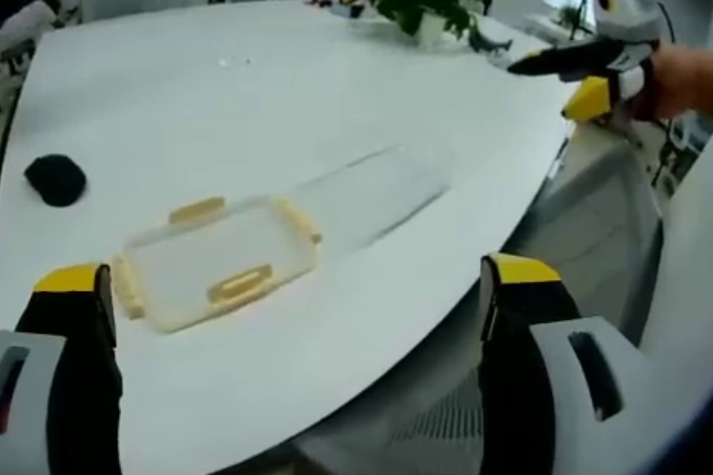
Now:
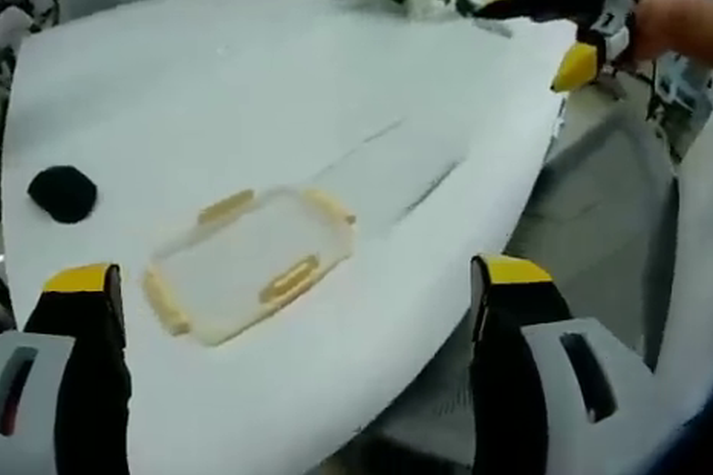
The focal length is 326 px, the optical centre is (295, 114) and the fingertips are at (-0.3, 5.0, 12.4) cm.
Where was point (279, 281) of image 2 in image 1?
[227, 284]
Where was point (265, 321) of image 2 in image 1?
[216, 319]
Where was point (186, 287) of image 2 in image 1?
[153, 277]
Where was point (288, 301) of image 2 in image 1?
[240, 303]
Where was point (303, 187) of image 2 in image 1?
[283, 197]
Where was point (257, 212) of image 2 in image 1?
[231, 218]
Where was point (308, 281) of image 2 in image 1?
[262, 288]
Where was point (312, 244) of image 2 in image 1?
[273, 255]
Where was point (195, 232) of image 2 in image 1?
[168, 229]
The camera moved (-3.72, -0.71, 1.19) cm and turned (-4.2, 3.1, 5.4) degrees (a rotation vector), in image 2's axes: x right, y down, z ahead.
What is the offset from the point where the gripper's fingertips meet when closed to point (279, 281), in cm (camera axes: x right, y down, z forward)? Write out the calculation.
Match in image 1: (227, 284)
Lens distortion: too large to triangulate
Depth by eye ~ 22.7 cm
Right of the camera ~ -1.3 cm
Down from the camera ~ 12.8 cm
Offset = (right, down, depth) - fingertips = (-1.3, 12.8, 22.7) - (-0.3, 5.0, 12.4) = (-1.0, 7.8, 10.3) cm
Between the fingers? no
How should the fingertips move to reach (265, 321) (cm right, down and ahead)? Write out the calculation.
Match in image 1: (216, 319)
Lens distortion: too large to triangulate
Depth by eye ~ 22.6 cm
Right of the camera ~ -2.5 cm
Down from the camera ~ 16.8 cm
Offset = (right, down, depth) - fingertips = (-2.5, 16.8, 22.6) - (-0.3, 5.0, 12.4) = (-2.2, 11.8, 10.2) cm
Between the fingers? no
